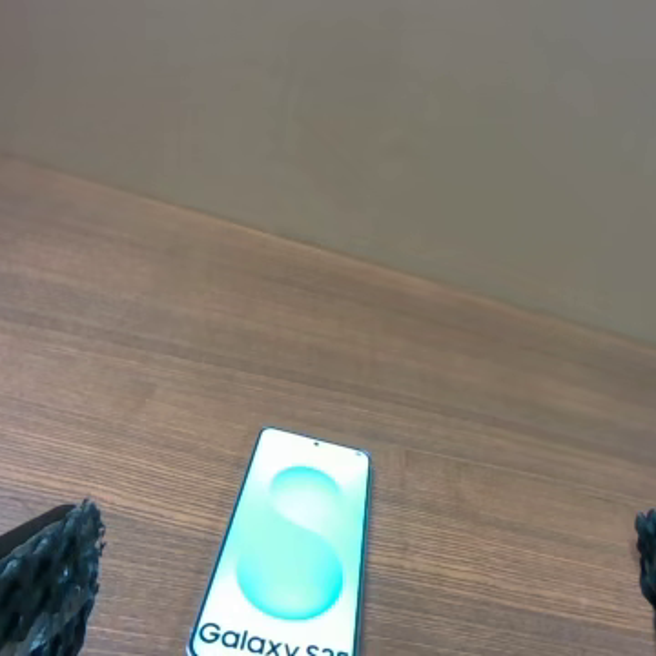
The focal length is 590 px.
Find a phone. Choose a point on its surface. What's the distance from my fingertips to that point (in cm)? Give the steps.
Where the fingertips would meet: at (374, 538), depth: about 9.5 cm
Phone: at (283, 594), depth: about 26.5 cm
Ahead = object depth - fingertip depth = 26.5 - 9.5 = 17.0 cm
Right of the fingertips: about -4.3 cm
Down from the fingertips: about 8.5 cm
Total distance = sqrt(ahead^2 + right^2 + down^2) = sqrt(17.0^2 + (-4.3)^2 + 8.5^2) = 19.5 cm
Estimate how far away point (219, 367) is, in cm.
40.3
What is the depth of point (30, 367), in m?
0.35
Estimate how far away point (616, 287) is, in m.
0.65
